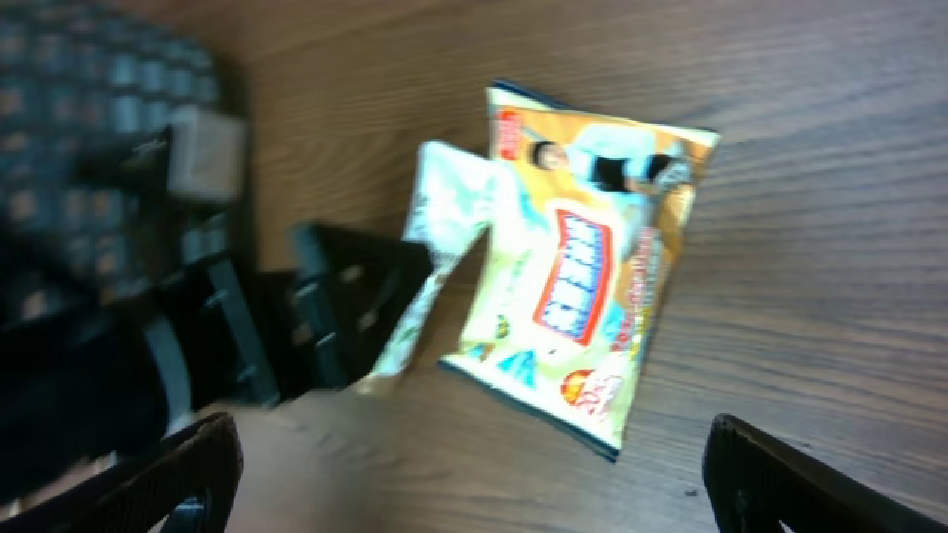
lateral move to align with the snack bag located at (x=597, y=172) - right by 6.8 cm
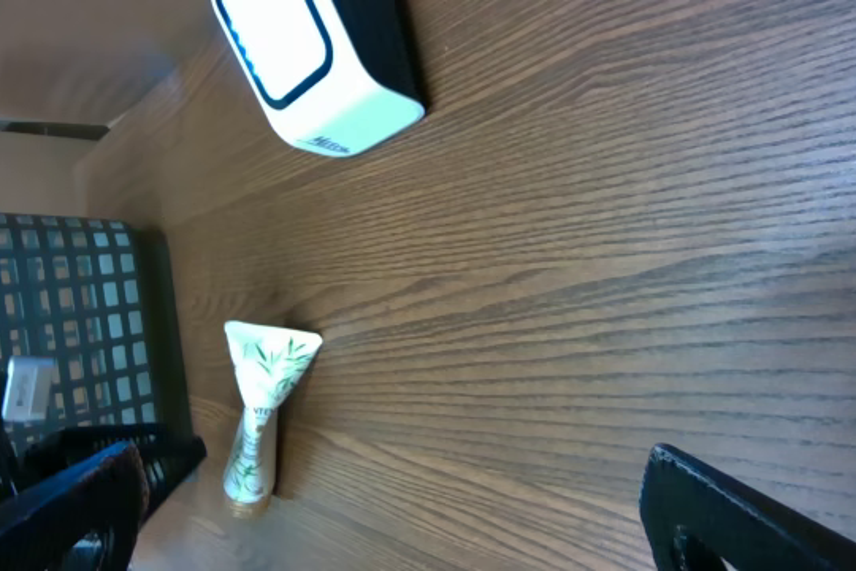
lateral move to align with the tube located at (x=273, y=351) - left by 9.4 cm
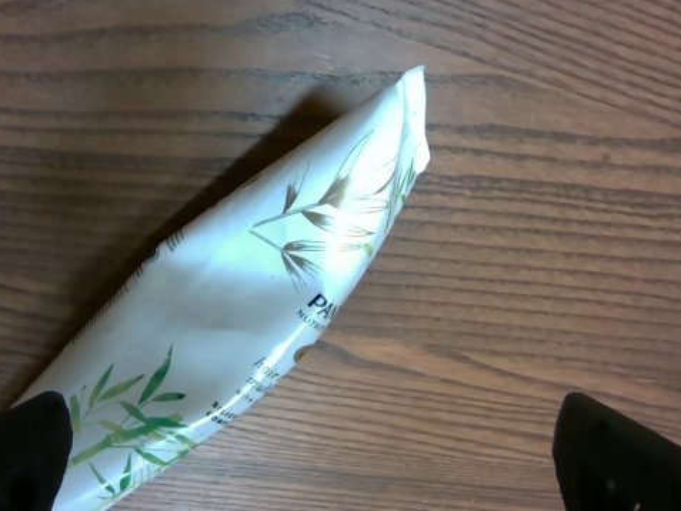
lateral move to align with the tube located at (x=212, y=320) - left by 2.9 cm
